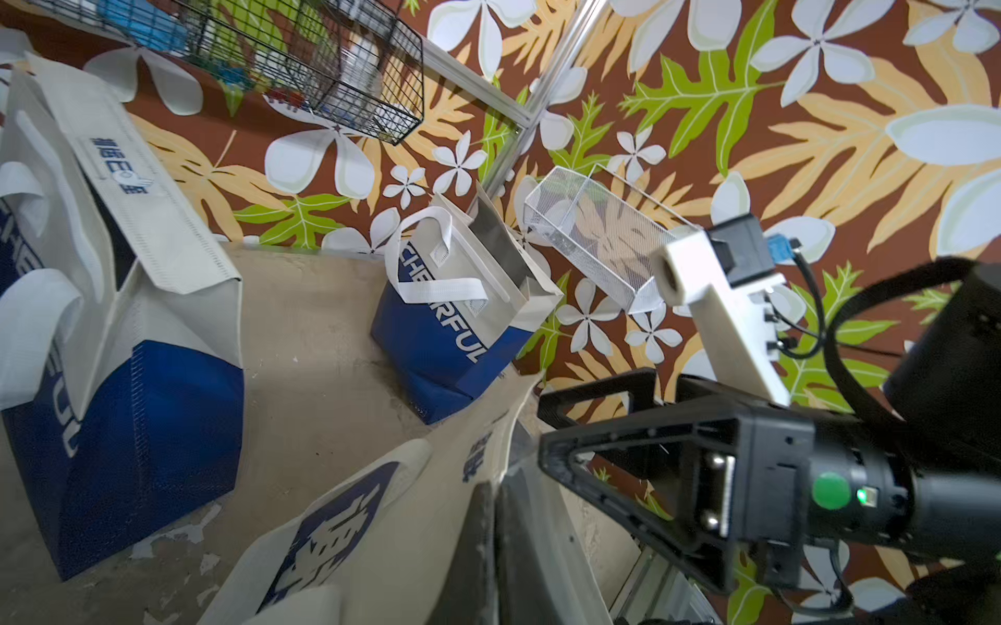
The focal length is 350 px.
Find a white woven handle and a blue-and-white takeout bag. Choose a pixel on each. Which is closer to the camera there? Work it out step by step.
White woven handle: pixel (453, 289), depth ≈ 42.4 cm
Blue-and-white takeout bag: pixel (123, 289), depth ≈ 15.5 cm
Comparison: 15.5 < 42.4
Closer to the camera: blue-and-white takeout bag
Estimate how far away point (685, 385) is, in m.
0.194
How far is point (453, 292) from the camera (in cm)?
42.5
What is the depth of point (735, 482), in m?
0.131
